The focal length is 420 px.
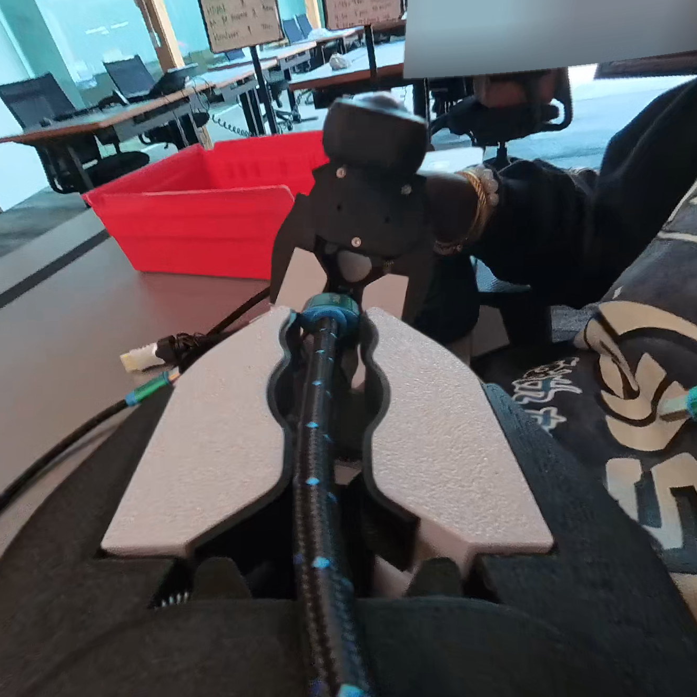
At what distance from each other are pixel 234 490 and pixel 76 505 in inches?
1.00

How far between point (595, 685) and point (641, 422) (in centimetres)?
20.8

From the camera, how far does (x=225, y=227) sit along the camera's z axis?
41.8cm

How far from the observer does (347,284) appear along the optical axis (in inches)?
11.72

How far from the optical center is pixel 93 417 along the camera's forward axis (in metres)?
0.32

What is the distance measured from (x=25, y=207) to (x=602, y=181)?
5.28 metres

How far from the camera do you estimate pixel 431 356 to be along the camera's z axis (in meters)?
0.10

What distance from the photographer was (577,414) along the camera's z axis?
236 mm

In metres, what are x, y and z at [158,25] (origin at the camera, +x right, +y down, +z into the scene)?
(-1.806, -3.041, 3.879)

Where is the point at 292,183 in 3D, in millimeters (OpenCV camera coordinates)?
(-80, -229, 584)

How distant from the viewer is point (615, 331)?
24.2 centimetres

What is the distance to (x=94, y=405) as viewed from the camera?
32.9cm

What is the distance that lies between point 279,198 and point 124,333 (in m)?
0.20

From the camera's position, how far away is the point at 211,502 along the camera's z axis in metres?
0.07
